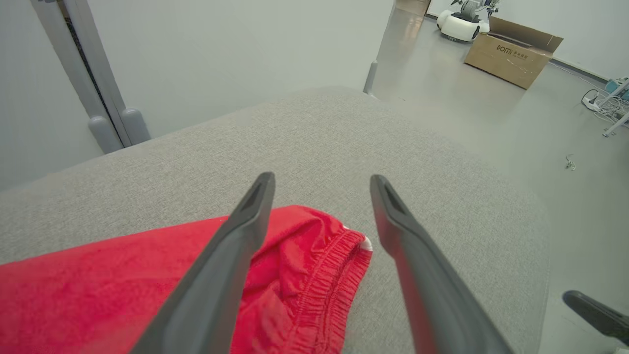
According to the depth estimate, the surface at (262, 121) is 15.2 inches from the camera.
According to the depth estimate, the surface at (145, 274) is 6.6 inches from the camera.
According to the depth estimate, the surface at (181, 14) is 20.3 inches from the camera.
